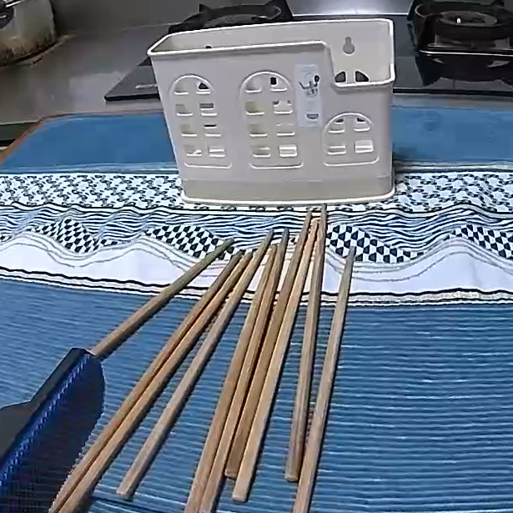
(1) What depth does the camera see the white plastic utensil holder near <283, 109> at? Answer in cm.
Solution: 40 cm.
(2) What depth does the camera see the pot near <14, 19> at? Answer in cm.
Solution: 99 cm.
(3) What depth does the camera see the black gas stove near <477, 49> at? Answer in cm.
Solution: 80 cm.
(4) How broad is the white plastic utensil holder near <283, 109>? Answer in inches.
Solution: 7 in.
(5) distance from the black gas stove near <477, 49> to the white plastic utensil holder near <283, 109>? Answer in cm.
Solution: 54 cm.
